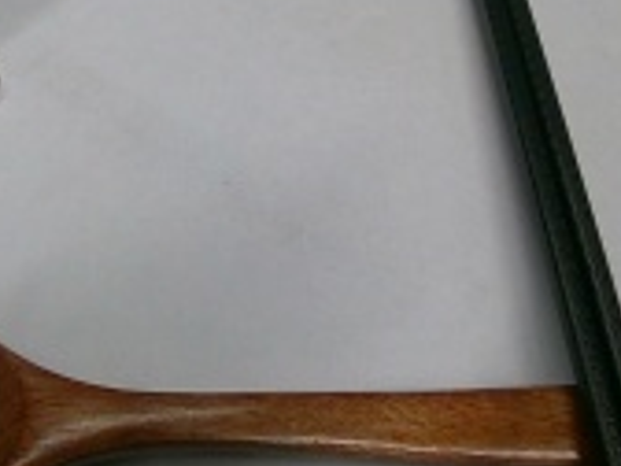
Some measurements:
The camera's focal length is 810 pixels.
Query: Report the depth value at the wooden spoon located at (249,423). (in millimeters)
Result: 127 millimeters.
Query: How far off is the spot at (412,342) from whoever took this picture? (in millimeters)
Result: Looks like 149 millimeters.
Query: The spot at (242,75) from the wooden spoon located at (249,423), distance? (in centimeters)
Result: About 8.9 centimeters, straight-line.
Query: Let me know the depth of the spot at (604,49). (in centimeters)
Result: About 20.7 centimeters.
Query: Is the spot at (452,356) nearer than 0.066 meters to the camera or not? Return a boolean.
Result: false
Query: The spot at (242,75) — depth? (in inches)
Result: Approximately 7.3 inches.
